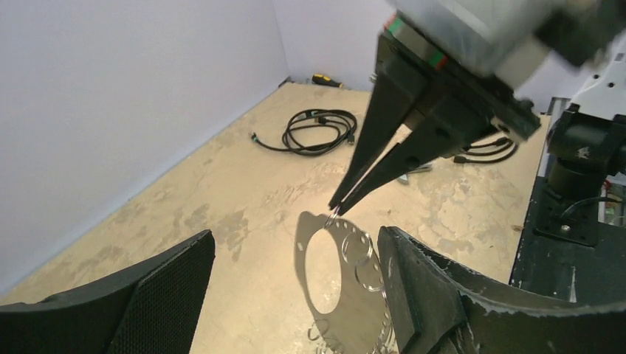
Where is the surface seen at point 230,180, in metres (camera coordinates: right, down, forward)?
(-0.186, 0.001, 0.675)

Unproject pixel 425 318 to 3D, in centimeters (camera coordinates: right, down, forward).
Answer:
(3.3, 4.3, 9.7)

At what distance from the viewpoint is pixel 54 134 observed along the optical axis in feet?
1.892

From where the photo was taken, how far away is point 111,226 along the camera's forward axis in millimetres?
631

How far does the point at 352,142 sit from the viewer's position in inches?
26.94

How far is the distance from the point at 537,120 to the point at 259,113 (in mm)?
812

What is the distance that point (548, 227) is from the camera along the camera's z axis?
0.441 metres

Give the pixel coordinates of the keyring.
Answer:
[333,217]

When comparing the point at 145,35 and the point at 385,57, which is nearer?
the point at 385,57

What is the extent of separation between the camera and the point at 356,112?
2.586 ft

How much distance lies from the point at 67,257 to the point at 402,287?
69.4cm

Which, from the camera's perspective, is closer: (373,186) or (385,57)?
(385,57)

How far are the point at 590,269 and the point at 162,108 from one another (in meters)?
0.826

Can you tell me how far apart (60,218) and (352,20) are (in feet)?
2.601

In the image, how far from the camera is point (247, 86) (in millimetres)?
922

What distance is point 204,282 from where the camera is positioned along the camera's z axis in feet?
0.434

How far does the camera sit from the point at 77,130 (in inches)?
23.77

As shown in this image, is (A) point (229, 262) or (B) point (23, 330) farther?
(A) point (229, 262)
